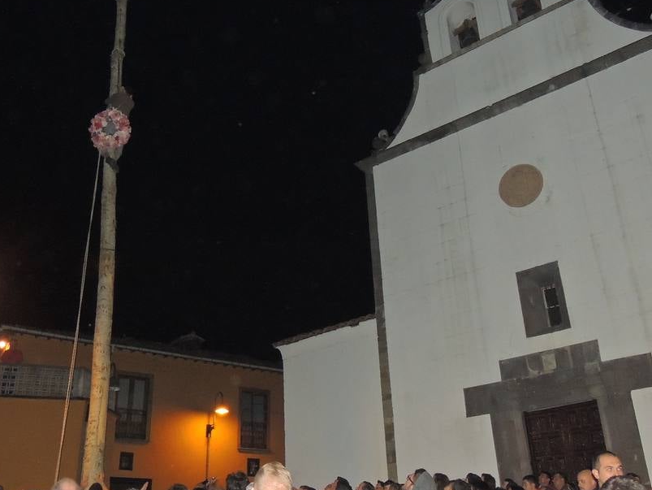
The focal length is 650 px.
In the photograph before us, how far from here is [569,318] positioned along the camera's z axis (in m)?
12.5

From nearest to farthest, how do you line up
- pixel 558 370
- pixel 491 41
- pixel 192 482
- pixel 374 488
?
pixel 374 488 → pixel 558 370 → pixel 491 41 → pixel 192 482

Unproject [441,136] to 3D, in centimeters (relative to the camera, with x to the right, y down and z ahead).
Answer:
(270, -255, 1530)

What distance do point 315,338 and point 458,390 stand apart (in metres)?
4.60

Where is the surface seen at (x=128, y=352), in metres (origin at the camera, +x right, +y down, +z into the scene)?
(-6.87, 3.73, 22.69)

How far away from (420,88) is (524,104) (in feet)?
9.95

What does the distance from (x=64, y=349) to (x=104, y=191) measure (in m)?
13.4

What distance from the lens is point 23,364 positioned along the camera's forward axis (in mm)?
16787

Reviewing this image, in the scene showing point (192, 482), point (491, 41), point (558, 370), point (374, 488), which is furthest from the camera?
point (192, 482)

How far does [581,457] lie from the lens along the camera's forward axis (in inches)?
460

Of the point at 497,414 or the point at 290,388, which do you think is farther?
the point at 290,388

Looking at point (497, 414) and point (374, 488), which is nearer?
point (374, 488)

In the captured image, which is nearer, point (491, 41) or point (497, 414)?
point (497, 414)

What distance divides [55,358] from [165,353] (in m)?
3.77

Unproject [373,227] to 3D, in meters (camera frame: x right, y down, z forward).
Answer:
(1.15, -0.42, 15.96)

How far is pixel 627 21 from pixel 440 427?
9.11m

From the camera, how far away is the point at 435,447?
13216 mm

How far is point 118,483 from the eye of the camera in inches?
816

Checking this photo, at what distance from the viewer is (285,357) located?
57.3ft

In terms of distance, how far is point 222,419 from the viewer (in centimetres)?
2419

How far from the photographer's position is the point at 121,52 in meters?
10.7

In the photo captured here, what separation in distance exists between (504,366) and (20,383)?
11.7 meters

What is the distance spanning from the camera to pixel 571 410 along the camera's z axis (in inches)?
474
